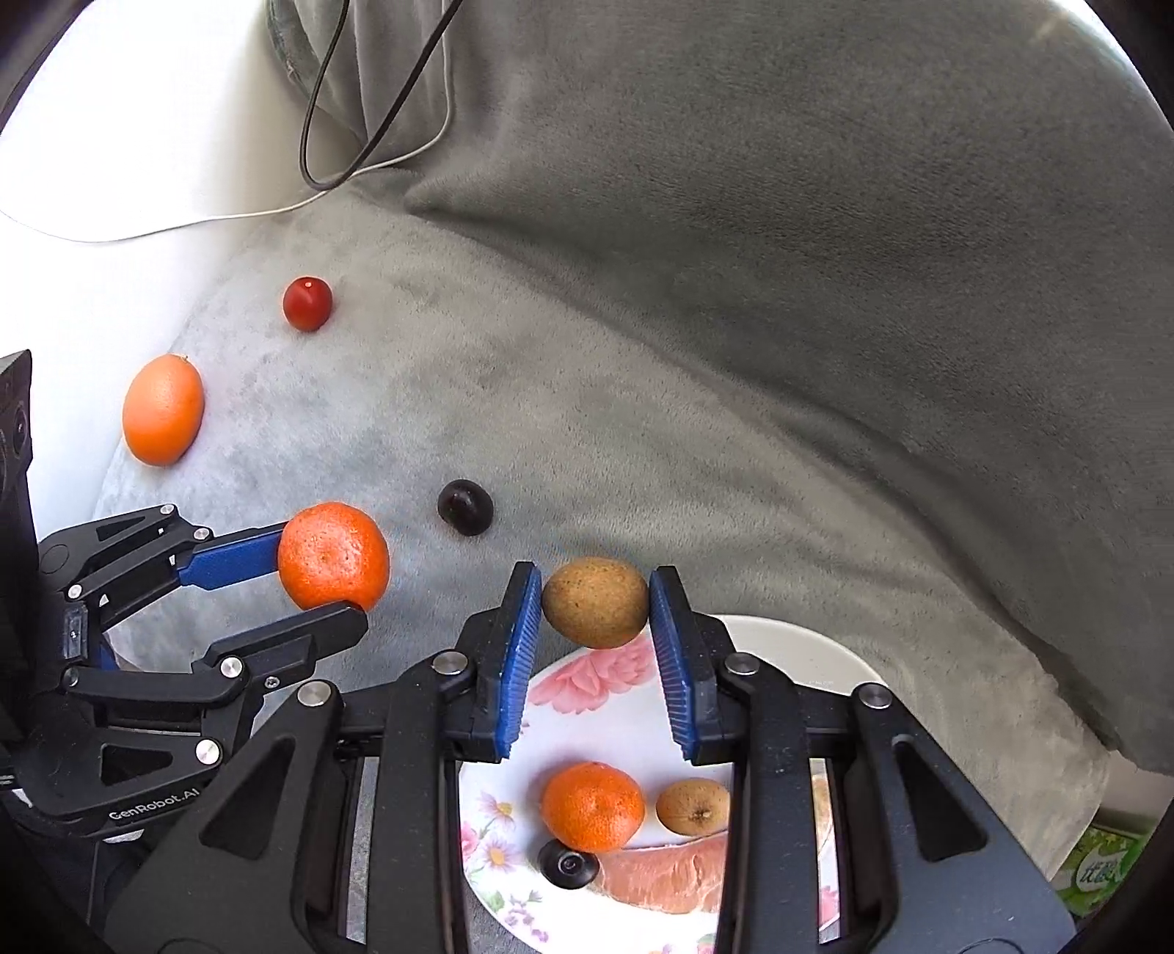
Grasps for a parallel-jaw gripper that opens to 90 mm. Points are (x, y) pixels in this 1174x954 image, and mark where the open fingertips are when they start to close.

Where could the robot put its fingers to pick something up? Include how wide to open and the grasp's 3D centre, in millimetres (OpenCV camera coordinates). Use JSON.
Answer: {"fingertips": [[453, 557], [490, 463]], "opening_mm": 42, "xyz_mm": [-49, 19, 181]}

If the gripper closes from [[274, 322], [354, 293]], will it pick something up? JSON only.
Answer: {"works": true}

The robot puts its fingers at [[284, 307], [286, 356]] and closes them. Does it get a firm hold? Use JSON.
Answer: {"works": false, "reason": "slips"}

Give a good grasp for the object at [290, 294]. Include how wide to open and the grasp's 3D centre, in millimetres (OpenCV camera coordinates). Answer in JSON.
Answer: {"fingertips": [[285, 343], [342, 274]], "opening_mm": 53, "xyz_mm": [-165, -92, 220]}

